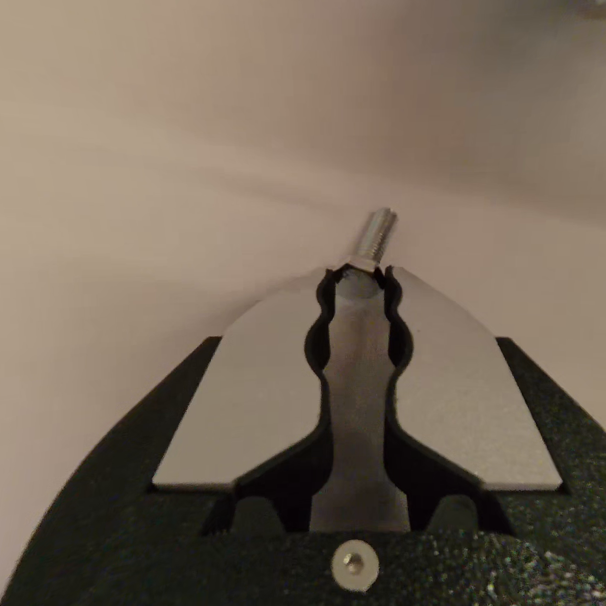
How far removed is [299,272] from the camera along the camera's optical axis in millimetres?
152

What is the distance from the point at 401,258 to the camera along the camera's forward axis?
0.15 metres

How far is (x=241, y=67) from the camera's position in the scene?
7.00 inches

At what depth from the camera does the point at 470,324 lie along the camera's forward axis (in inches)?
3.77

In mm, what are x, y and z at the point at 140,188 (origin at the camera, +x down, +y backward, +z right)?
(-46, -169, -63)

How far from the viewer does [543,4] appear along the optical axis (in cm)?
16.9

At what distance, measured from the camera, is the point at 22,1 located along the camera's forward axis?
19.8 centimetres

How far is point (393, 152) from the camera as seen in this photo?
16.0 cm

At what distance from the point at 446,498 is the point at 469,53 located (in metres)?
0.19

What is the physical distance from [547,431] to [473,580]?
3.4 centimetres

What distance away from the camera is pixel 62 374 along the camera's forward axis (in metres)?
0.15

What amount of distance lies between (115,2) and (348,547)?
0.24 m

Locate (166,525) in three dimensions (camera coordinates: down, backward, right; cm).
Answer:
(3.4, -6.1, -2.0)

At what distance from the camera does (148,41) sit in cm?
18.6

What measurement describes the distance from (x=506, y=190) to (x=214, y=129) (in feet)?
0.41

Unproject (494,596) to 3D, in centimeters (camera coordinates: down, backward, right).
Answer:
(3.6, -4.4, 2.4)

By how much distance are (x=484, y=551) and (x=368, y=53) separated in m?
0.19
